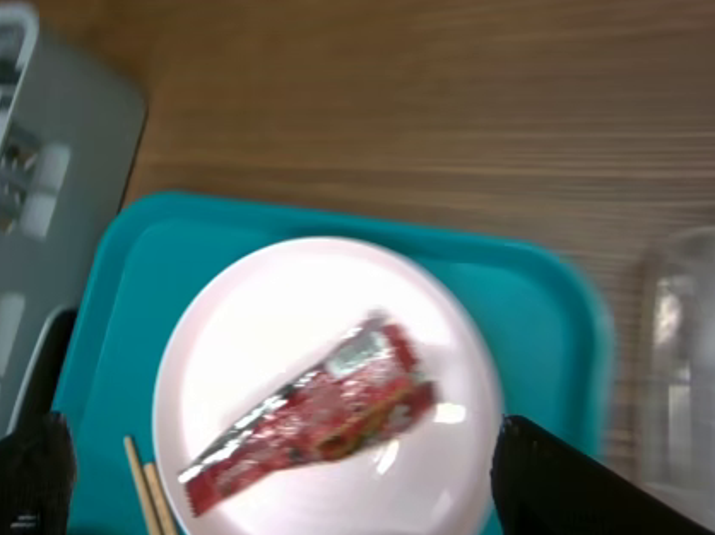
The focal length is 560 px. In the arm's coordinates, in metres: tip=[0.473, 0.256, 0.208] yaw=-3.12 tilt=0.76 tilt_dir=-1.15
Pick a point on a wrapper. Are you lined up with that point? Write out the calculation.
Wrapper: at (363, 393)
Where the gripper would land if lowered vertically: (416, 408)
Offset right in the image ≈ -0.023 m
Offset up in the image ≈ 0.006 m
Image right, in the arm's axes = (cos(yaw), sin(yaw)) = (cos(-3.12), sin(-3.12)) = (-1.000, -0.022)
Image up, in the arm's axes = (-sin(yaw), cos(yaw)) = (0.022, -1.000)
Move = offset right · image right + offset up · image up = -0.023 · (-1.000, -0.022) + 0.006 · (0.022, -1.000) = (0.023, -0.005) m
Goal = tip + move = (0.473, 0.256) + (0.023, -0.005) = (0.496, 0.251) m
Distance to move = √(0.023² + (-0.005)²) = 0.024 m
Lined up (within 0.02 m)? 0.024 ≥ 0.02, so no
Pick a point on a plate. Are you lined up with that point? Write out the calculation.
Plate: at (401, 498)
Where the gripper would land if lowered vertically: (416, 408)
Offset right in the image ≈ -0.012 m
Offset up in the image ≈ -0.044 m
Image right, in the arm's axes = (cos(yaw), sin(yaw)) = (cos(-3.12), sin(-3.12)) = (-1.000, -0.022)
Image up, in the arm's axes = (-sin(yaw), cos(yaw)) = (0.022, -1.000)
Move = offset right · image right + offset up · image up = -0.012 · (-1.000, -0.022) + (-0.044) · (0.022, -1.000) = (0.011, 0.044) m
Goal = tip + move = (0.473, 0.256) + (0.011, 0.044) = (0.484, 0.300) m
Distance to move = √(0.011² + 0.044²) = 0.045 m
Lined up (within 0.02 m)? 0.045 ≥ 0.02, so no
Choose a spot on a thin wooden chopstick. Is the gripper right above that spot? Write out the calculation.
Thin wooden chopstick: at (158, 493)
Where the gripper would land if lowered vertically: (416, 408)
Offset right in the image ≈ -0.151 m
Offset up in the image ≈ -0.051 m
Image right, in the arm's axes = (cos(yaw), sin(yaw)) = (cos(-3.12), sin(-3.12)) = (-1.000, -0.022)
Image up, in the arm's axes = (-sin(yaw), cos(yaw)) = (0.022, -1.000)
Move = offset right · image right + offset up · image up = -0.151 · (-1.000, -0.022) + (-0.051) · (0.022, -1.000) = (0.150, 0.054) m
Goal = tip + move = (0.473, 0.256) + (0.150, 0.054) = (0.623, 0.310) m
Distance to move = √(0.150² + 0.054²) = 0.159 m
Lined up (within 0.02 m)? 0.159 ≥ 0.02, so no
